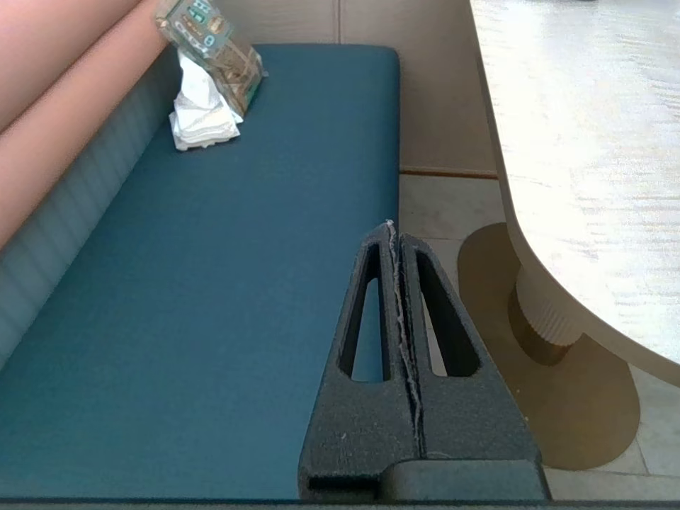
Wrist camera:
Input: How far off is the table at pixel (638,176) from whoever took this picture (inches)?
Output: Looks like 15.9 inches.
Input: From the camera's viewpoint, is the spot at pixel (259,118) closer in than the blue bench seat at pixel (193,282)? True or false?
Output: false
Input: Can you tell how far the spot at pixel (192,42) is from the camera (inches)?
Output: Roughly 35.9 inches.
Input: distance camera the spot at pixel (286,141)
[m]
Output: It's 0.954 metres away.
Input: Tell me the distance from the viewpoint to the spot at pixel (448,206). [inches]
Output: I'd say 59.8 inches.
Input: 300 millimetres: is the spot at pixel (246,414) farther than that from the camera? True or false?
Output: true
